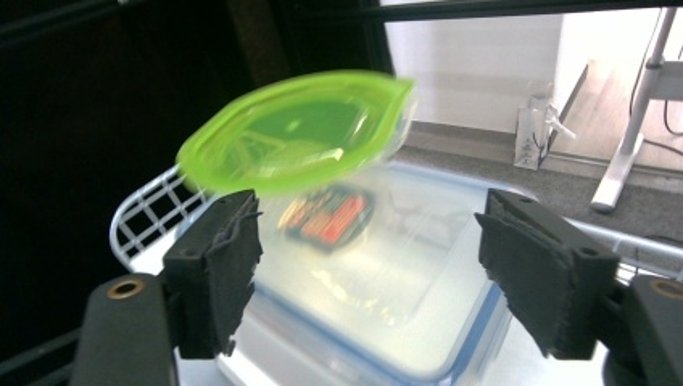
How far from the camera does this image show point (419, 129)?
190.6 centimetres

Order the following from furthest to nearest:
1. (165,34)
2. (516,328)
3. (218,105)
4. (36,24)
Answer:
(218,105) > (165,34) > (36,24) > (516,328)

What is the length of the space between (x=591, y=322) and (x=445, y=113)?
182.3cm

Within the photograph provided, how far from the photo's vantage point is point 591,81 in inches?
67.86

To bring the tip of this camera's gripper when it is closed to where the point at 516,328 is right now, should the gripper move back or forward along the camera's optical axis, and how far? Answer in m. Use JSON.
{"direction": "forward", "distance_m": 0.274}

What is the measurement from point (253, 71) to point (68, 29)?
0.599 m

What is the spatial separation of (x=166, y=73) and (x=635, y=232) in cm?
165.5

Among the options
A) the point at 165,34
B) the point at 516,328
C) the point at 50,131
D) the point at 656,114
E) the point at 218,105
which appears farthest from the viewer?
the point at 656,114

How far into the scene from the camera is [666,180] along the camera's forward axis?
129.7cm

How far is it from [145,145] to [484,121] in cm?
143.8

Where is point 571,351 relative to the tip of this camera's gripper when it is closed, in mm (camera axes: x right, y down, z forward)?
(39, 27, -40)

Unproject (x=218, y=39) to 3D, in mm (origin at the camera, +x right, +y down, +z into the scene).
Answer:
(-437, -548, 1244)

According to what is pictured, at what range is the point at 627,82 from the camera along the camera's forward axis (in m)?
1.567

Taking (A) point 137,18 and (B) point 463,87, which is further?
(B) point 463,87

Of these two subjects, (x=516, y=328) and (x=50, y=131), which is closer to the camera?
(x=516, y=328)

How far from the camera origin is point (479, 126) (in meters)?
1.701

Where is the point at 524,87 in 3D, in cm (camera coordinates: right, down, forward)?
(76.6, -43.9, 145.4)

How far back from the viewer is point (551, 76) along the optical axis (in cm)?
136.4

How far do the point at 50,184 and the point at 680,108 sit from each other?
230.1 centimetres

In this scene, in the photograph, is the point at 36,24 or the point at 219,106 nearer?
the point at 36,24

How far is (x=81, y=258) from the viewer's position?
1.123 meters

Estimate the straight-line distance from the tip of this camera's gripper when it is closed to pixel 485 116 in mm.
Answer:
1716

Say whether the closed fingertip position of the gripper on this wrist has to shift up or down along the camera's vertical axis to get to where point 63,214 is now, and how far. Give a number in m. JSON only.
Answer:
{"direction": "down", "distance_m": 0.061}

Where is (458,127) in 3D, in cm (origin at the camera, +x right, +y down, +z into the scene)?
(60.9, -33.6, 181.4)

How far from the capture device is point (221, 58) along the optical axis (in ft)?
4.185

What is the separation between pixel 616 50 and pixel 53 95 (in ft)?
6.893

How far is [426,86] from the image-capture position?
68.29 inches
